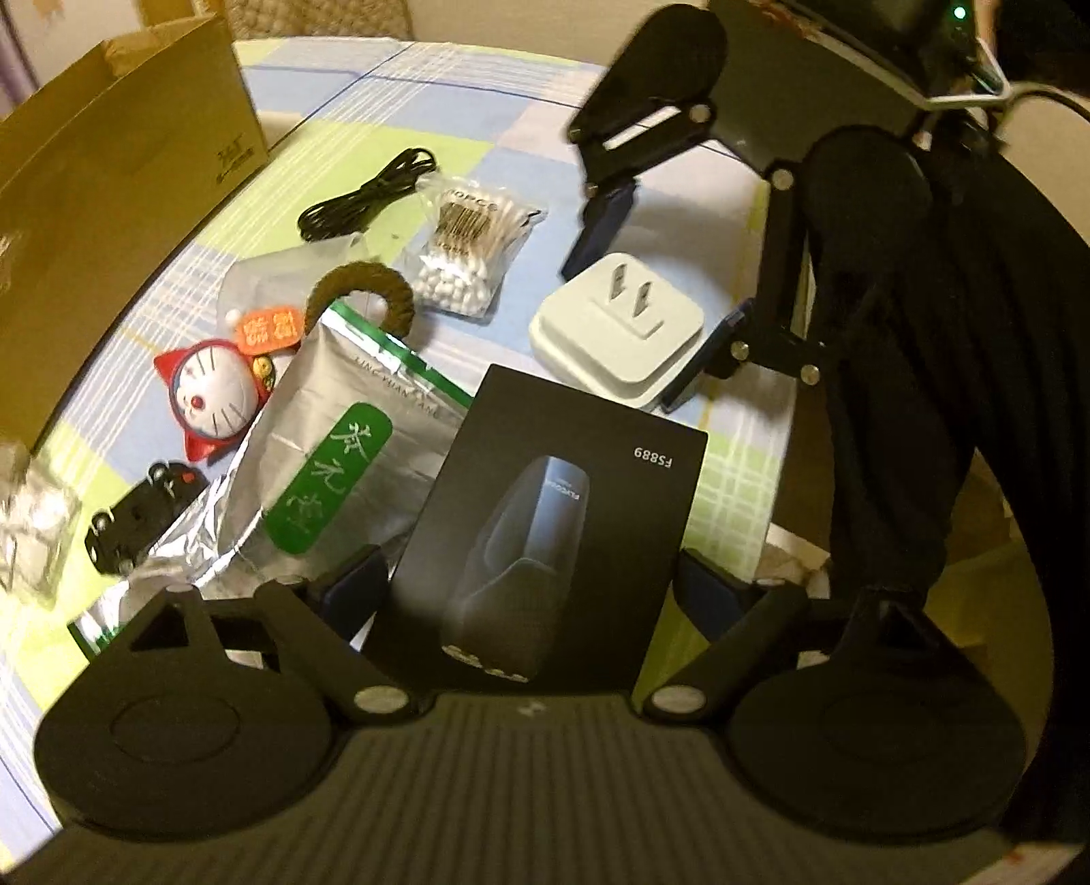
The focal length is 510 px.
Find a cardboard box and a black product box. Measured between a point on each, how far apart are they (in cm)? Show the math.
Cardboard box: at (130, 201), depth ~ 20.6 cm
Black product box: at (531, 578), depth ~ 14.4 cm
Gap in the image plane ~ 29.7 cm
Depth gap = 20.6 - 14.4 = 6.2 cm
Straight-line distance = sqrt(gap in the image plane**2 + depth gap**2) = sqrt(29.7**2 + 6.2**2) = 30.3 cm
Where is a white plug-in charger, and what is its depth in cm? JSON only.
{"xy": [614, 333], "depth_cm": 20.4}
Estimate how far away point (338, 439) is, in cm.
17.5
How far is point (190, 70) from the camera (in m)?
0.190
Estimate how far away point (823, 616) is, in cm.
8.2
